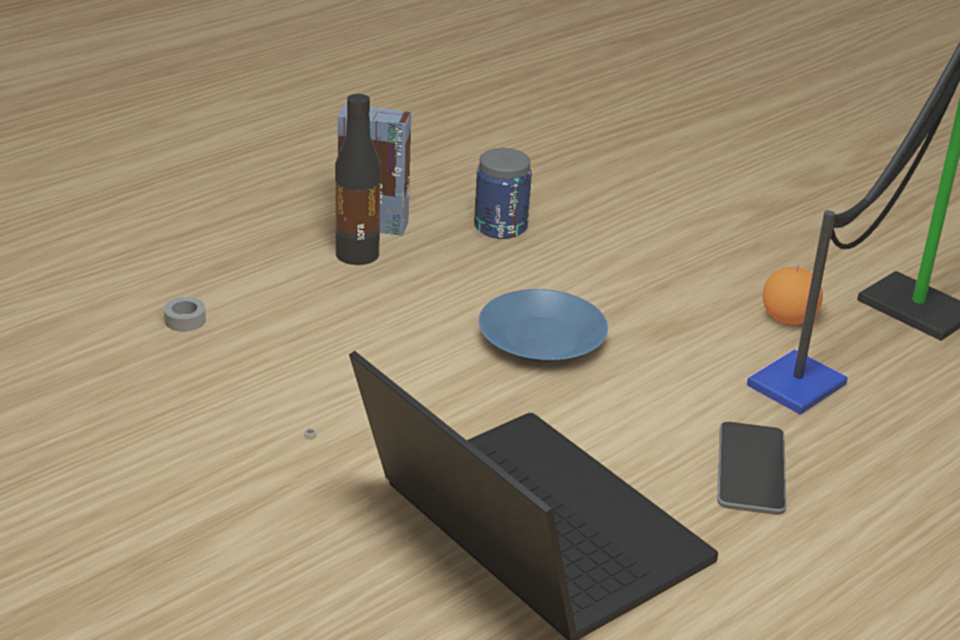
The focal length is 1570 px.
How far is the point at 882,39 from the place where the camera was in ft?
9.417

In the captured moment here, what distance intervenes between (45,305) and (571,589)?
81.8 centimetres

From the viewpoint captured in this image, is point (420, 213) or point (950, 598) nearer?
point (950, 598)

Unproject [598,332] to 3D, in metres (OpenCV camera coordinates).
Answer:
(0.148, 0.016, 1.961)

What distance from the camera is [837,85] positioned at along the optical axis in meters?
2.685

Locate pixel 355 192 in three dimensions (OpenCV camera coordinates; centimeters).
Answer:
(-16.3, -16.7, 204.5)

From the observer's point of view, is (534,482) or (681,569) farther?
(534,482)

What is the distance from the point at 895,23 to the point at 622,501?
158.5 cm

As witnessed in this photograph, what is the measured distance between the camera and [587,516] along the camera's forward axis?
5.476ft

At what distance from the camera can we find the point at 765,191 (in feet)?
7.686

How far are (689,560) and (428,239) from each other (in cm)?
72.2

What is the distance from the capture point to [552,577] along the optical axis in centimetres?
146.6

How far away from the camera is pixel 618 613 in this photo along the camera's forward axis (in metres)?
1.552

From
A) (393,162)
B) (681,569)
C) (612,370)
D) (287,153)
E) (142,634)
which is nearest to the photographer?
(142,634)

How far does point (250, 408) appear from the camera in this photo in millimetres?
1822

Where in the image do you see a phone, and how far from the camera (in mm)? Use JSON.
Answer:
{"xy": [751, 468], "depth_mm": 1759}

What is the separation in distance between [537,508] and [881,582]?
0.437 m

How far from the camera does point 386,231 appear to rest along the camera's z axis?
2.178 metres

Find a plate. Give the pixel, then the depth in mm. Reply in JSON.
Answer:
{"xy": [543, 324], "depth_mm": 1997}
